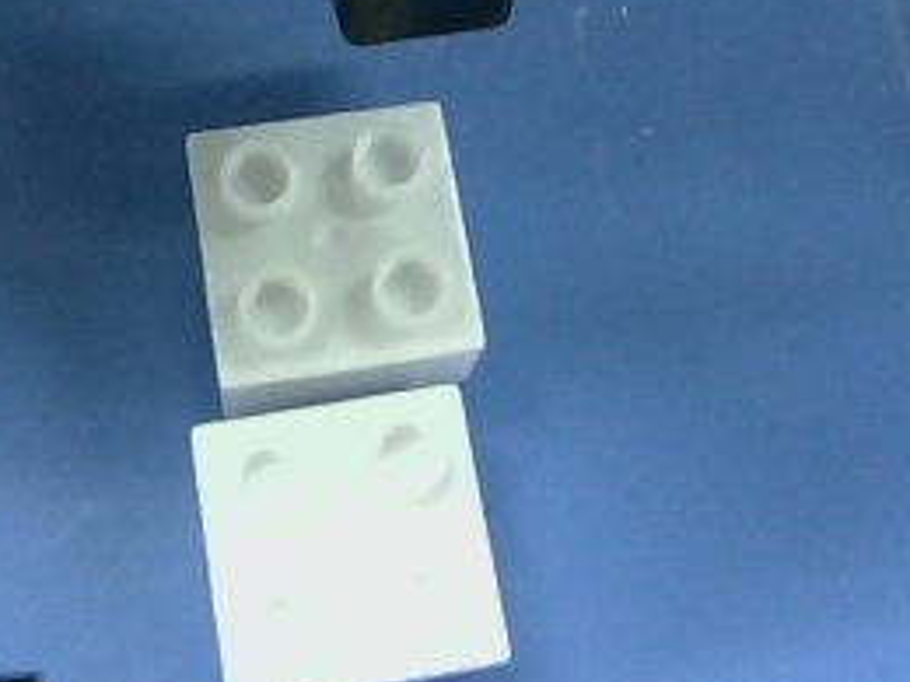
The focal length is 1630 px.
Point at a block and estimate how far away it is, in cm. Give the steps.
Position in the image: (348, 547)
Edge pixels: (208, 571), (484, 525)
Span in pixels = sqrt((484 - 208)^2 + (571 - 525)^2) = 280 px
Actual span: about 3.2 cm
Depth = focal length * actual span / span in pixels = 1630 * 3.2 / 280 = 18.6 cm
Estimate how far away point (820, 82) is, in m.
0.23
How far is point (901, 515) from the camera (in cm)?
21.1
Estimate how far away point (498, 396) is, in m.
0.21
